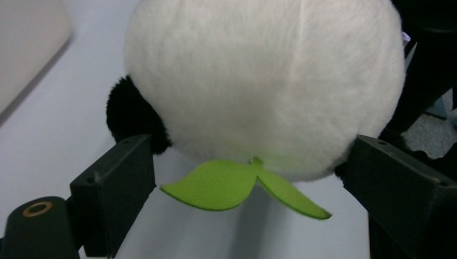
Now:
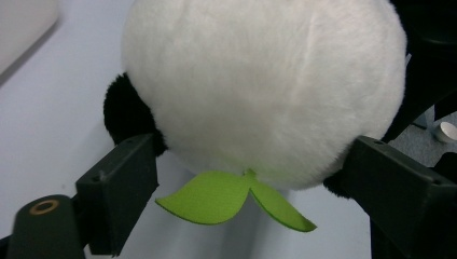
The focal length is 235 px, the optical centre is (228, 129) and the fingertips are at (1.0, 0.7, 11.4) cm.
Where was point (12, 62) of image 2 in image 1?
[32, 79]
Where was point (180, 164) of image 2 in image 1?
[185, 161]
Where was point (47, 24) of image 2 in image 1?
[61, 41]
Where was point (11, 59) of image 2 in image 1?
[31, 77]
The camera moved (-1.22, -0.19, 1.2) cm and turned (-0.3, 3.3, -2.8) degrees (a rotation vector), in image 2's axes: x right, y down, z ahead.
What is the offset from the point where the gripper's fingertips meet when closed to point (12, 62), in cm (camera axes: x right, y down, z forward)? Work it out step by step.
In image 1: (32, 79)
Lens distortion: small
Corrected for the turn = (32, 79) rotated by (0.3, -3.3, 2.8) degrees = (11, 65)
Disparity in y = 65 - 62 = 3 px, too small to triangulate
Depth by eye ≈ 17.8 cm
Right of the camera ≈ -16.5 cm
Down from the camera ≈ -5.2 cm
Offset = (right, down, depth) - fingertips = (-16.5, -5.2, 17.8) - (1.0, 0.7, 11.4) = (-17.5, -5.9, 6.4) cm
Between the fingers? no
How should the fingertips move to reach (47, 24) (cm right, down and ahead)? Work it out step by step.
In image 1: (61, 41)
Lens distortion: small
Corrected for the turn = (61, 41) rotated by (0.3, -3.3, 2.8) degrees = (44, 27)
Disparity in x = 44 - 47 = -3 px, too small to triangulate
Depth by eye ≈ 20.1 cm
Right of the camera ≈ -15.6 cm
Down from the camera ≈ -9.1 cm
Offset = (right, down, depth) - fingertips = (-15.6, -9.1, 20.1) - (1.0, 0.7, 11.4) = (-16.6, -9.8, 8.7) cm
Between the fingers? no
